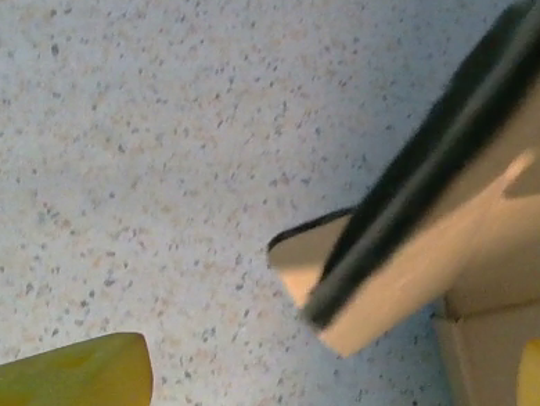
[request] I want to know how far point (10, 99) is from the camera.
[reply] 24.6 cm
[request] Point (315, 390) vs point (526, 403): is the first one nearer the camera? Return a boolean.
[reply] False
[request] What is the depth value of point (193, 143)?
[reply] 25.0 cm
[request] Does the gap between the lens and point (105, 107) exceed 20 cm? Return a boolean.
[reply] True
